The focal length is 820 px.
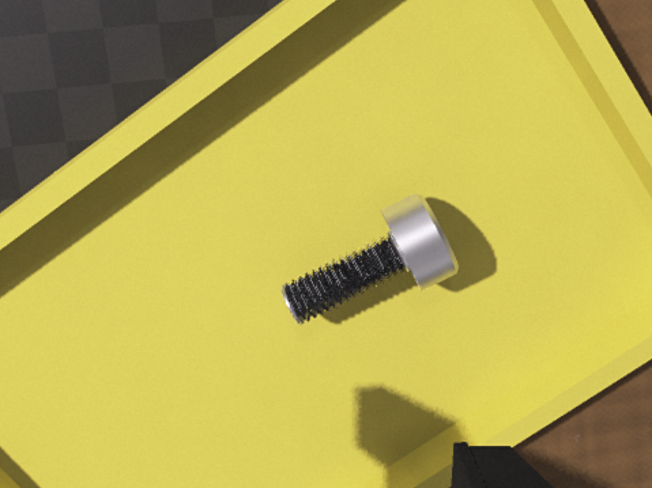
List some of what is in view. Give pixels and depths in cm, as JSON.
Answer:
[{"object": "bolt", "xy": [403, 248], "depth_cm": 19.7}, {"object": "tray", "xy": [289, 167], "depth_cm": 21.1}]

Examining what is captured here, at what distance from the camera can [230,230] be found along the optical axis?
0.704ft

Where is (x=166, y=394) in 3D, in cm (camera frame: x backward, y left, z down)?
(-22.8, 4.4, 4.2)

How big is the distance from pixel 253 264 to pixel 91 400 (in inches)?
2.37

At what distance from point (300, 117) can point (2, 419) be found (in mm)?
118

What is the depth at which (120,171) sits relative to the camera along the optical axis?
0.679 ft

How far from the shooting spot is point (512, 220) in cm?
22.1

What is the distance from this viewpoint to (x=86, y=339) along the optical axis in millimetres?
221

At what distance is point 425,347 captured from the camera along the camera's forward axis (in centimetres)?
23.0

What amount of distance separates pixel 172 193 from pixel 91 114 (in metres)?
0.028

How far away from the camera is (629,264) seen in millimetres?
228

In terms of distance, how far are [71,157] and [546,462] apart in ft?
0.537

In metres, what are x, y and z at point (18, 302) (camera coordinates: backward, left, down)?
(-0.215, 0.082, 0.016)

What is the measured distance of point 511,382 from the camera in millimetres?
236

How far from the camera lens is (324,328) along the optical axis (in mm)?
226
